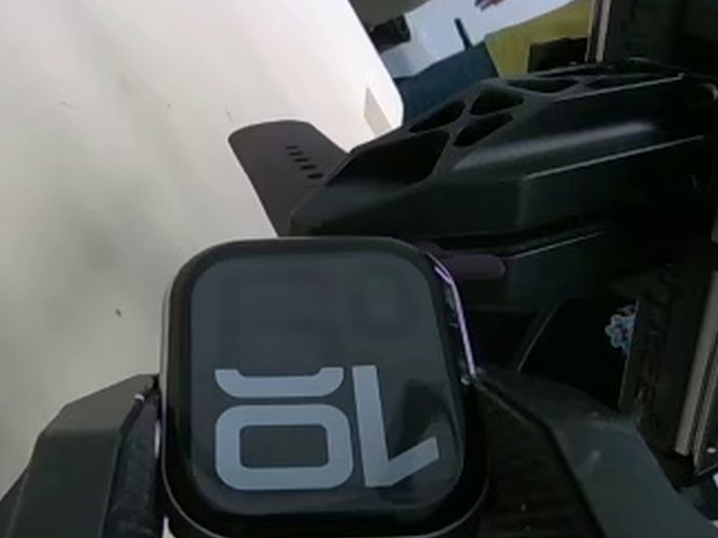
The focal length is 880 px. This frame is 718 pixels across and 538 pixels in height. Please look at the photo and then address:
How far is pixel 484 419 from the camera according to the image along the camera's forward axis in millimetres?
93

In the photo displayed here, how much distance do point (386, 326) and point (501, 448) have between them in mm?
19

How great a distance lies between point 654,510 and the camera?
0.068 meters

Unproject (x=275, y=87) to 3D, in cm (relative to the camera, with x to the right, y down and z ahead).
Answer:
(-3.9, -8.1, 39.4)

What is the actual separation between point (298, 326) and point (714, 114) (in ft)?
0.262

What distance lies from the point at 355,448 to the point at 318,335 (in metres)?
0.015

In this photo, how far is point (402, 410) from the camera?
9.2 centimetres

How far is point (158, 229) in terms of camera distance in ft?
0.797

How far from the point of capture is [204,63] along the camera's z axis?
0.326 m

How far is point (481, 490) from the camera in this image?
0.088m

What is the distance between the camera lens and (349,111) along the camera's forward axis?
48.9 centimetres

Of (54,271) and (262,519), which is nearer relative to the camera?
(262,519)

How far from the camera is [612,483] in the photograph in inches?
2.76

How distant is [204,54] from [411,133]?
22.2 centimetres

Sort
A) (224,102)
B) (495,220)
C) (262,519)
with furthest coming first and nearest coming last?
(224,102), (495,220), (262,519)

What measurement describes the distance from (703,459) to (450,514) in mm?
94

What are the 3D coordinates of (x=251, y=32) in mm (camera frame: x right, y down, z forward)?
(-49, -105, 392)

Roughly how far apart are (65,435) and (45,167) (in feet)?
0.465

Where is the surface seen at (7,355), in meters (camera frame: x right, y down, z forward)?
(-0.071, 0.017, 0.168)

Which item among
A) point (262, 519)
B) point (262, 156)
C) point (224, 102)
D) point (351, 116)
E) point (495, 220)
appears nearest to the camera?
point (262, 519)

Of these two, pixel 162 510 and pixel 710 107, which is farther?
pixel 710 107

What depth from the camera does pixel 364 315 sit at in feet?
0.327

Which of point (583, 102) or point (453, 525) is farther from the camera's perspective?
point (583, 102)
